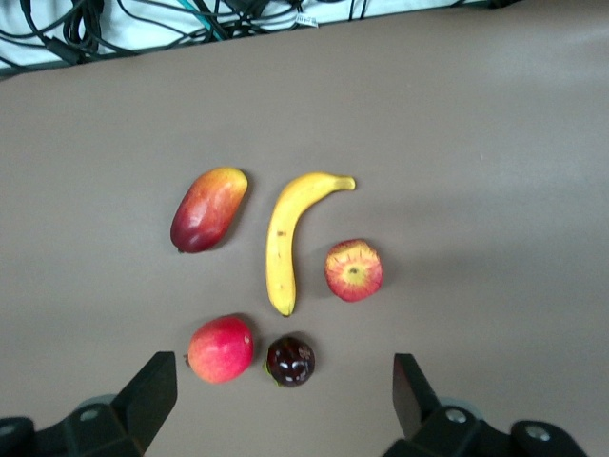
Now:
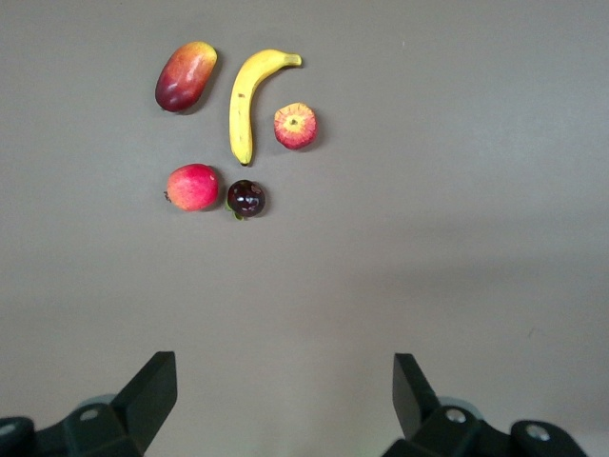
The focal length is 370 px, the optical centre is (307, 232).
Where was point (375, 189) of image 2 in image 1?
[455, 339]
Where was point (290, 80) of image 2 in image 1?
[341, 205]
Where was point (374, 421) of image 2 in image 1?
out of view
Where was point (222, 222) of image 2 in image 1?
[257, 384]
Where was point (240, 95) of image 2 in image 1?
[279, 233]
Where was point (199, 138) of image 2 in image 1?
[225, 279]
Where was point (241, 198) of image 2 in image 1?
[285, 364]
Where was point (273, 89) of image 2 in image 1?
[319, 217]
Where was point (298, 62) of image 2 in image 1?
[351, 186]
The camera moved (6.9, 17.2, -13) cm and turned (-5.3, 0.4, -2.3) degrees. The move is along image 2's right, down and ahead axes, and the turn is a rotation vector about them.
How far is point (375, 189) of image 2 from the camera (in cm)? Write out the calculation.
Same point in image 1: (455, 339)
Lens distortion: small
Corrected for the turn = (455, 339) rotated by (5.3, -0.4, 2.3) degrees = (445, 308)
Disparity in y = 308 − 189 = 119 px
Pixels from centre = 308 − 232 = 76 px
Depth = (focal length × move down − pixels from centre × move ahead) ÷ disparity = (370 × 17.2 − 76 × (-13)) ÷ 119 = (6364 − (-988)) ÷ 119 = 7352 ÷ 119 = 61.8 cm
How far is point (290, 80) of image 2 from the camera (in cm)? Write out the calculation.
Same point in image 1: (341, 205)
Lens distortion: small
Corrected for the turn = (341, 205) rotated by (5.3, -0.4, 2.3) degrees = (341, 172)
Disparity in y = 172 − 80 = 92 px
Pixels from centre = 172 − 232 = -60 px
Depth = (focal length × move down − pixels from centre × move ahead) ÷ disparity = (370 × 17.2 − (-60) × (-13)) ÷ 92 = (6364 − 780) ÷ 92 = 5584 ÷ 92 = 60.7 cm
